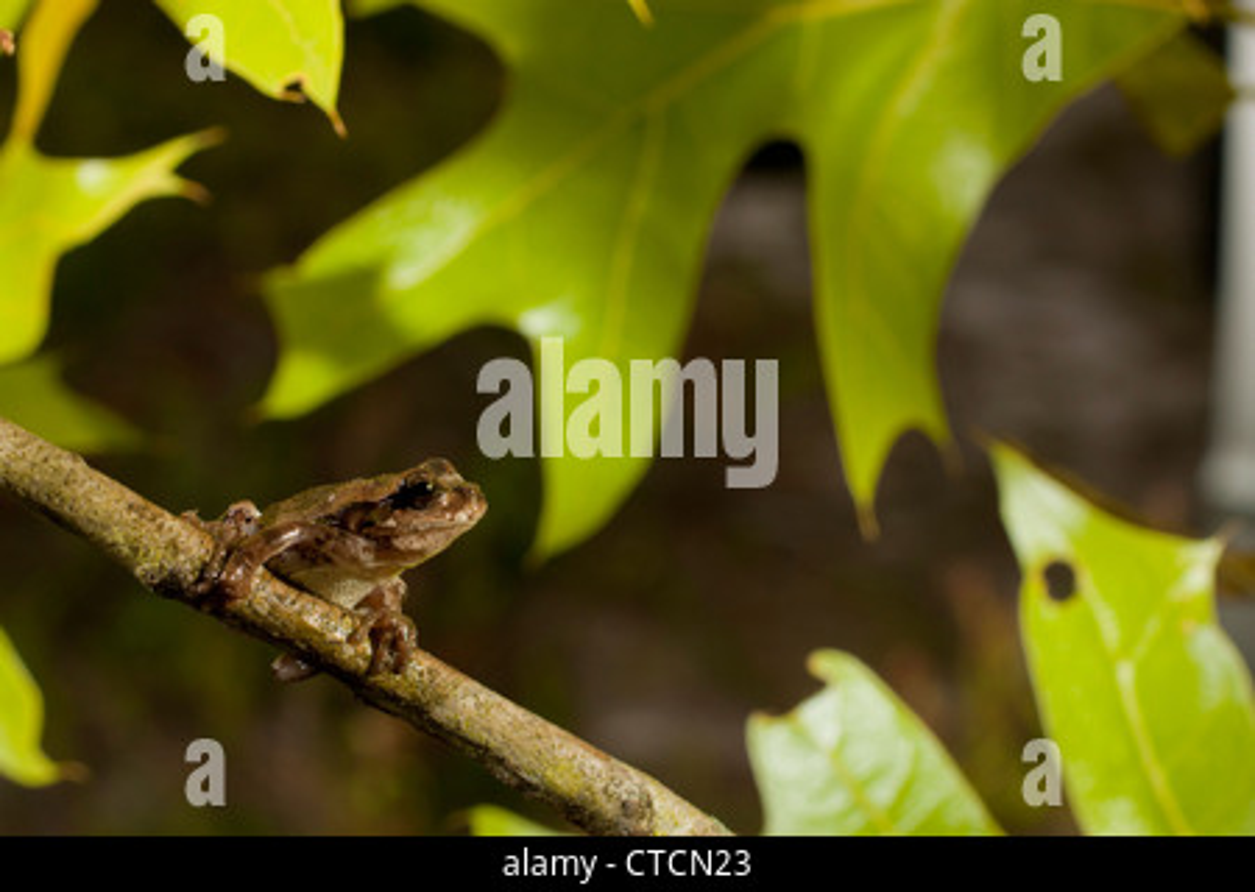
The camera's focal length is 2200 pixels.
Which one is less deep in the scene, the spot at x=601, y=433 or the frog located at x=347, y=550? The frog located at x=347, y=550
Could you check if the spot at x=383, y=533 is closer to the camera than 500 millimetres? Yes
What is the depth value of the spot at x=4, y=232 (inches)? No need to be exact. 13 inches
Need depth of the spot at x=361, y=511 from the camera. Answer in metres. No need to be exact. 0.24 metres
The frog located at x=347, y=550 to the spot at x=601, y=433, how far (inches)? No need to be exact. 4 inches
